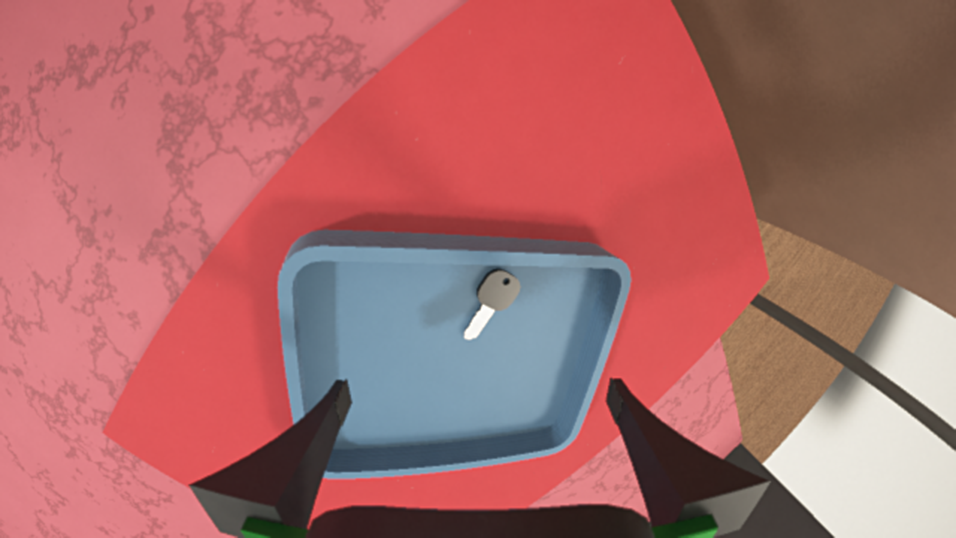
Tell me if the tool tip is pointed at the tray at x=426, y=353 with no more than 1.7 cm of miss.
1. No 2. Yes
1
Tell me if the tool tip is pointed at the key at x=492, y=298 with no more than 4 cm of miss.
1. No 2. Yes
2
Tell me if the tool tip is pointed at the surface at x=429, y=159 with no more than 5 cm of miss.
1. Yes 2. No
2
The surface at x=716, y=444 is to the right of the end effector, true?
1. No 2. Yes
2
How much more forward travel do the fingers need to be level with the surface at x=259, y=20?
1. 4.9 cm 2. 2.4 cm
2
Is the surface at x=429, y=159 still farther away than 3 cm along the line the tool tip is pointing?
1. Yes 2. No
1
